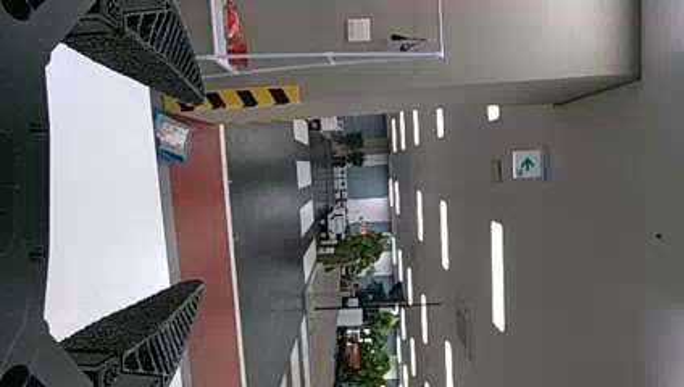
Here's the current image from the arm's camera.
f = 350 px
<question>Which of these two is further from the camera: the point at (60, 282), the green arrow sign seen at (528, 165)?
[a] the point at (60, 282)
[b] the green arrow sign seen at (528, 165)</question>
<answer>b</answer>
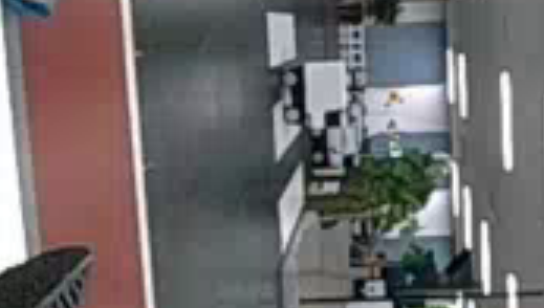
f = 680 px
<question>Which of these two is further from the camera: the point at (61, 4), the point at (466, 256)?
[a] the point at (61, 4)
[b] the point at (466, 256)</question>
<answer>b</answer>
